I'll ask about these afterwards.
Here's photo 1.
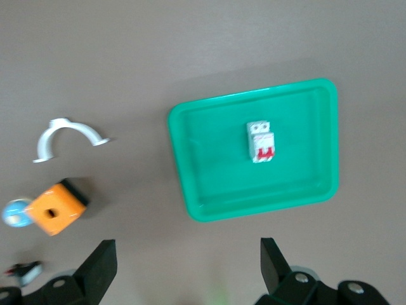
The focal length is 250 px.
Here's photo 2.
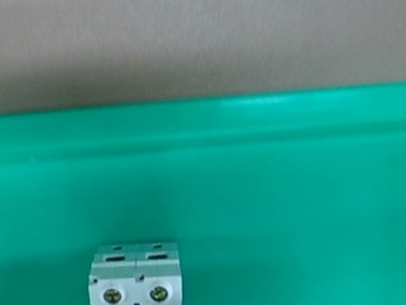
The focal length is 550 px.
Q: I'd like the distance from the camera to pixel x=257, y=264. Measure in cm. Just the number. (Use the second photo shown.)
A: 25.1
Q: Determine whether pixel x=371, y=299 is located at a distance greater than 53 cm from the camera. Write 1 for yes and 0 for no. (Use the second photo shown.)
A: 0
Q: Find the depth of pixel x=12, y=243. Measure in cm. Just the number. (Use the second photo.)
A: 24.0
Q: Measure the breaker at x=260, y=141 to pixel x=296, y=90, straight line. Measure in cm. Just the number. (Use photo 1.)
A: 12.2
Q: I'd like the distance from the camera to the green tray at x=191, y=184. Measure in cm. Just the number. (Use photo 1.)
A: 52.4
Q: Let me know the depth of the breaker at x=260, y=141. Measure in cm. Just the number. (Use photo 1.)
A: 45.3
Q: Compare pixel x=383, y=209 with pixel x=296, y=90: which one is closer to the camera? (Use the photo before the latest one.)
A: pixel x=296, y=90
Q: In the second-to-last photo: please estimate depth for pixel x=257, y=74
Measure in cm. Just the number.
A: 48.0
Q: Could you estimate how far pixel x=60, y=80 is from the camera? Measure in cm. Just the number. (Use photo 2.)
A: 22.8
